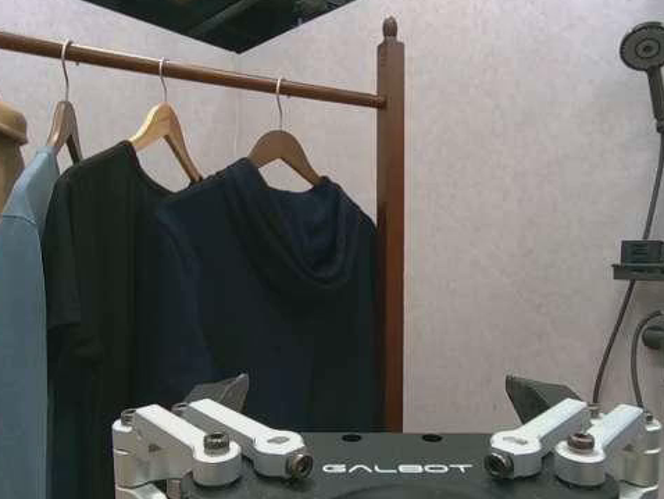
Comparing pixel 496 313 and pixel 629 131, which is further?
pixel 496 313

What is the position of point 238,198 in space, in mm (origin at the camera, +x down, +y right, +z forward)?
(-76, -138, 809)

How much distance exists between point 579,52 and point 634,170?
1.274 feet

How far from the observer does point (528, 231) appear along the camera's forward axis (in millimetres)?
1633

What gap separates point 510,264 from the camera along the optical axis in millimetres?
1672

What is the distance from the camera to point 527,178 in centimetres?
164.2

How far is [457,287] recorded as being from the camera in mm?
1809

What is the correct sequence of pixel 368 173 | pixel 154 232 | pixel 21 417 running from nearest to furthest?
1. pixel 21 417
2. pixel 154 232
3. pixel 368 173

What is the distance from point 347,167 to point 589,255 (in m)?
1.05

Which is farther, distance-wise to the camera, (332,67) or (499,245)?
(332,67)

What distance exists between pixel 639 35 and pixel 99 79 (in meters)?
2.04

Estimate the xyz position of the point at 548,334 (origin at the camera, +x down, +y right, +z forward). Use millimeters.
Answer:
(249, 634, 1568)

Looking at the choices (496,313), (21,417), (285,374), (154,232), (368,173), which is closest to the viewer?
(21,417)

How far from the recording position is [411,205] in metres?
1.97

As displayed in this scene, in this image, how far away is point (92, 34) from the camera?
235.4 centimetres

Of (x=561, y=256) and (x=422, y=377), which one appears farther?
(x=422, y=377)

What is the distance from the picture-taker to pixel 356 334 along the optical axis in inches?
37.14

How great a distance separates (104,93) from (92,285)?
198.4 centimetres

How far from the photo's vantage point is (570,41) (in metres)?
1.56

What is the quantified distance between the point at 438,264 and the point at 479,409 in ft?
1.63

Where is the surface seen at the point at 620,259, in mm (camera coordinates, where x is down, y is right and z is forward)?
(24, 720, 1328)

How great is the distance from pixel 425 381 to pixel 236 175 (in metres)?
1.31

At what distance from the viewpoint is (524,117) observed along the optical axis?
165.9 centimetres
